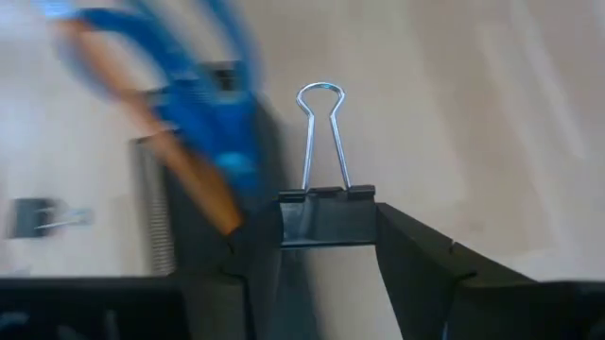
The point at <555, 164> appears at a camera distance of 23.3 cm.
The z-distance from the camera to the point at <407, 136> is 24.8 cm.
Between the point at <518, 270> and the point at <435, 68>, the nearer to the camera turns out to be the point at <518, 270>.
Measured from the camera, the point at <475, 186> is 23.6 cm away.
